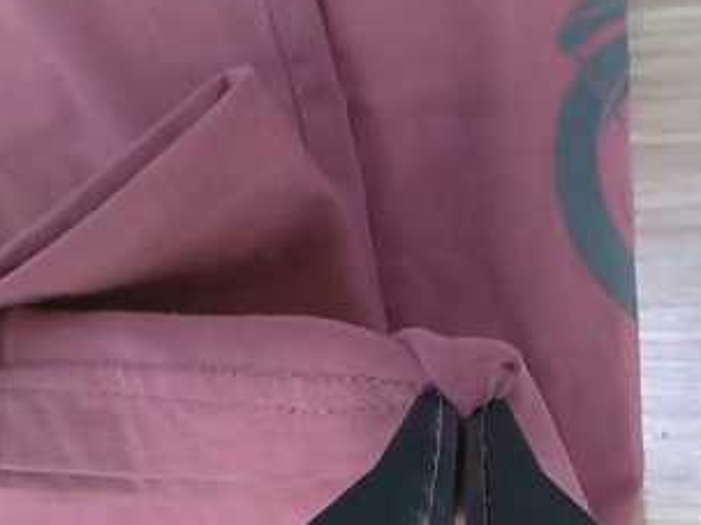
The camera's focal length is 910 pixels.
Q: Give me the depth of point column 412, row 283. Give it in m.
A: 0.249
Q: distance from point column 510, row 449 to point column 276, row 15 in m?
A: 0.165
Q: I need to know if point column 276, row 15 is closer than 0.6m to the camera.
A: Yes.
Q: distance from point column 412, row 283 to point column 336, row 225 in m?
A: 0.031
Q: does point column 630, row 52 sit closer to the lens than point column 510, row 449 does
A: No.
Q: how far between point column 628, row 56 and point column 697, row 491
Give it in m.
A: 0.124
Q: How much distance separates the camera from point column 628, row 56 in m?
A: 0.219
